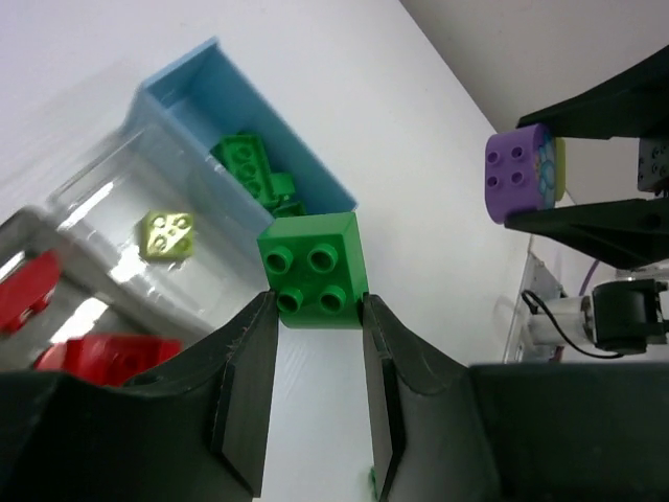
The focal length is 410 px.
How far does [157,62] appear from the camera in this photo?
13.40 inches

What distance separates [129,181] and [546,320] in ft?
1.764

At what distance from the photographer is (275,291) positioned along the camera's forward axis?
147mm

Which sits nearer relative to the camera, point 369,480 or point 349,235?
point 349,235

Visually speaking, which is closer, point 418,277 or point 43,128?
point 43,128

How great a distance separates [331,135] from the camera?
1.452 feet

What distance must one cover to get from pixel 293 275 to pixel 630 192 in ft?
2.538

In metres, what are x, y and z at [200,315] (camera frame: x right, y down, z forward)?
(-0.108, 0.050, 0.319)

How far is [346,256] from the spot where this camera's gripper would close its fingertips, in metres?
0.024

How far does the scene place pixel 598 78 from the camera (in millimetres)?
584

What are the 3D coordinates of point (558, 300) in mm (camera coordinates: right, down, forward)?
(309, 69, 571)

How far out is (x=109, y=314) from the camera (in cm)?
28.0

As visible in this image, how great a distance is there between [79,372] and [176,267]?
4.35 inches

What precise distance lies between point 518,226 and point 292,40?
32.0 cm

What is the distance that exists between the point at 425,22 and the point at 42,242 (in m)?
0.598

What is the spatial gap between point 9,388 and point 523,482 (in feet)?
0.134

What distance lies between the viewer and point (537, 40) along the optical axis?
1.896 feet

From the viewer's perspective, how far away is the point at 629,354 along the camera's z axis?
0.486 meters

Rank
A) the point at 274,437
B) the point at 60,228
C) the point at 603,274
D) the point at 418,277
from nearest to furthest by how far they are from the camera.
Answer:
the point at 60,228
the point at 274,437
the point at 418,277
the point at 603,274

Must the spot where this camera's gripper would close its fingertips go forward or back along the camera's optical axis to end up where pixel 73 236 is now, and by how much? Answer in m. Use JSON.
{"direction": "forward", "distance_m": 0.075}

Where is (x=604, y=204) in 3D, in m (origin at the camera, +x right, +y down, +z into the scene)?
(0.144, -0.025, 0.220)

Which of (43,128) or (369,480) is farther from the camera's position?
(369,480)

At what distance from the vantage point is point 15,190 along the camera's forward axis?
10.37 inches

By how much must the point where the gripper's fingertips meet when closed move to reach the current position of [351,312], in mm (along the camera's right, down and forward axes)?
(11, 3, -5)

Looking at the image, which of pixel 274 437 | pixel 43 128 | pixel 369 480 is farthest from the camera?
pixel 369 480

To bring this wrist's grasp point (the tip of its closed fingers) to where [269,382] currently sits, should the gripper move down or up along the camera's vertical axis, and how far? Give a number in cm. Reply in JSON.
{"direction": "down", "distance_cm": 2.2}

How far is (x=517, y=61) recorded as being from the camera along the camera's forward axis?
610 millimetres
